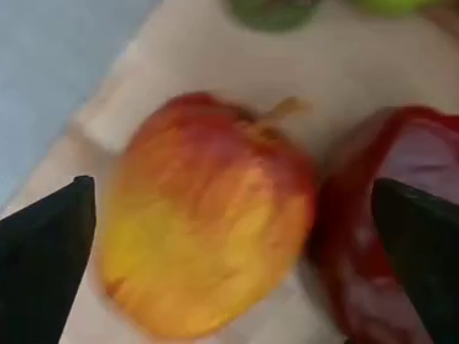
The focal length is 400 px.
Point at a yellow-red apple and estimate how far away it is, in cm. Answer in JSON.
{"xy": [202, 214], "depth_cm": 12.6}
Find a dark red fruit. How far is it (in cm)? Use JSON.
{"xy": [443, 161], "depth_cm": 13.7}
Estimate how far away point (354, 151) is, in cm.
15.5
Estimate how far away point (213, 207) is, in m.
0.125
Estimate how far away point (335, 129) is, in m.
0.183
